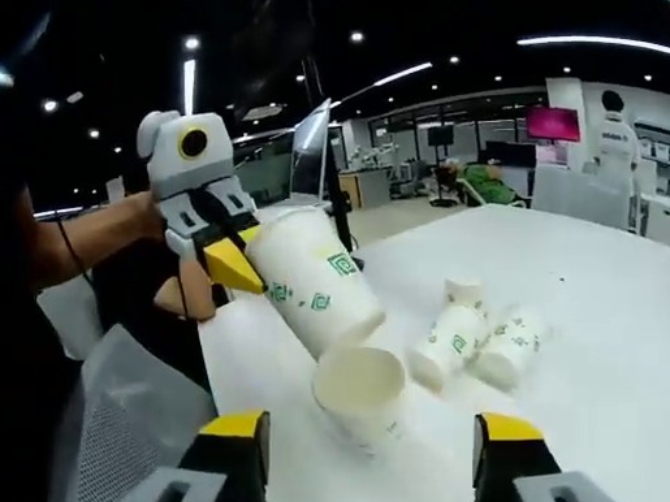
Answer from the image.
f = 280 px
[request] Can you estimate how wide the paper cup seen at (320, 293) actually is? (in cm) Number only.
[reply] 5.4
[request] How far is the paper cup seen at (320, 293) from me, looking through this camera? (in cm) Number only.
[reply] 15.1
